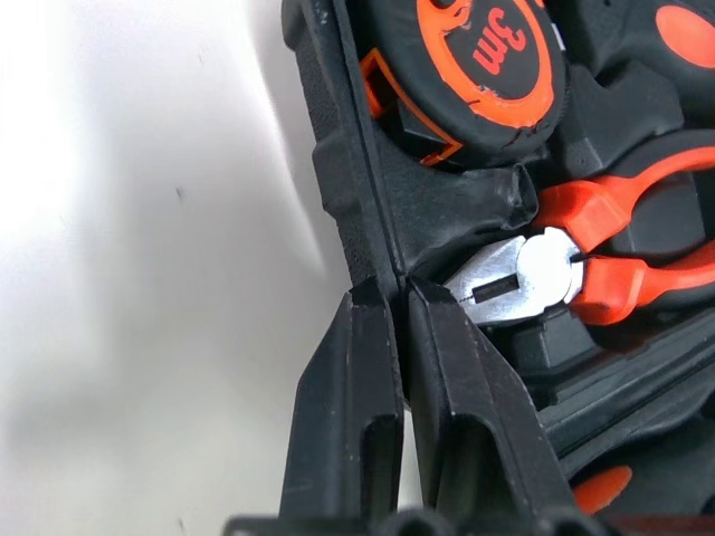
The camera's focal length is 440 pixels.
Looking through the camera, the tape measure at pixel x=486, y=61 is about 10.1 cm away.
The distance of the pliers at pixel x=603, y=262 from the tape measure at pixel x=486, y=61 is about 5.9 cm.
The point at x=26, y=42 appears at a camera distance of 10.9 cm.
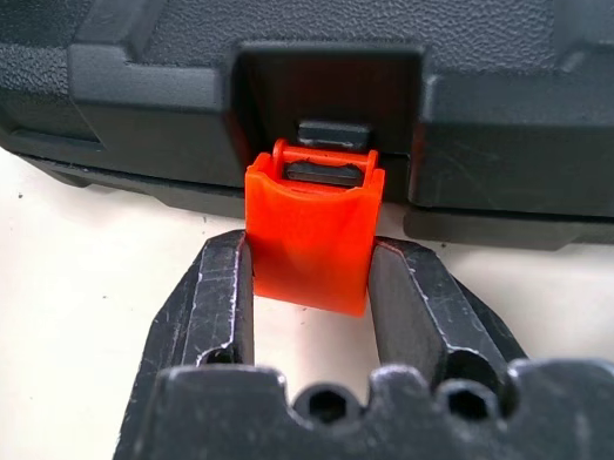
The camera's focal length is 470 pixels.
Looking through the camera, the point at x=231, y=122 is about 9.6 cm away.
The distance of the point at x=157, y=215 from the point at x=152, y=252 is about 1.4 cm.
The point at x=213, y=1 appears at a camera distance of 9.9 cm.
